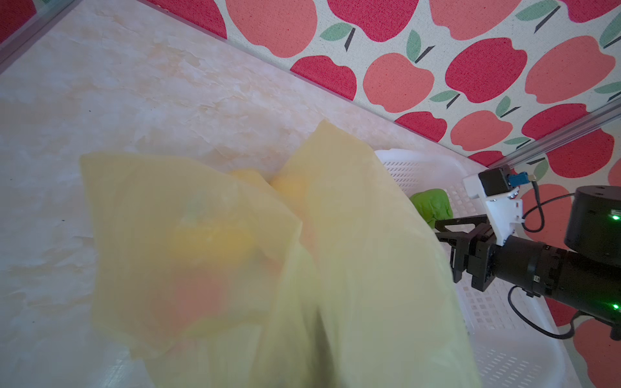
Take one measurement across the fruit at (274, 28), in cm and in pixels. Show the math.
Actual size ≈ 16.7 cm
Opposite edges: (238, 28), (316, 28)
Size in pixels = 316 − 238 = 78 px
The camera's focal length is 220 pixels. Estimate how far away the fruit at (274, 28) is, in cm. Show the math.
Depth = focal length × actual size / size in pixels = 220 × 16.7 / 78 = 47.1 cm
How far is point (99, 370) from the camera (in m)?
0.20
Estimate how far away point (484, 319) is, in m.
0.42
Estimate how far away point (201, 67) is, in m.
0.40
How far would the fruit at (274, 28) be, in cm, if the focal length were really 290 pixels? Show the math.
Depth = focal length × actual size / size in pixels = 290 × 16.7 / 78 = 62.1 cm
